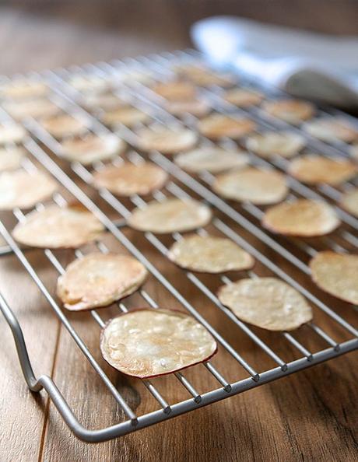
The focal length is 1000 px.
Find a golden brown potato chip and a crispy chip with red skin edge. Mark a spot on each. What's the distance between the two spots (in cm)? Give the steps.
Golden brown potato chip: pixel (155, 342), depth ≈ 40.6 cm
Crispy chip with red skin edge: pixel (266, 303), depth ≈ 44.0 cm
Offset in the image plane ≈ 5.0 cm
Depth offset = 44.0 − 40.6 = 3.4 cm
Straight-line distance = √(offset in the image plane² + depth offset²) = √(5.0² + 3.4²) = 6.0 cm
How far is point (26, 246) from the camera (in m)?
0.496
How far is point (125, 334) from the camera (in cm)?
41.2
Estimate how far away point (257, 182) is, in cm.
56.6
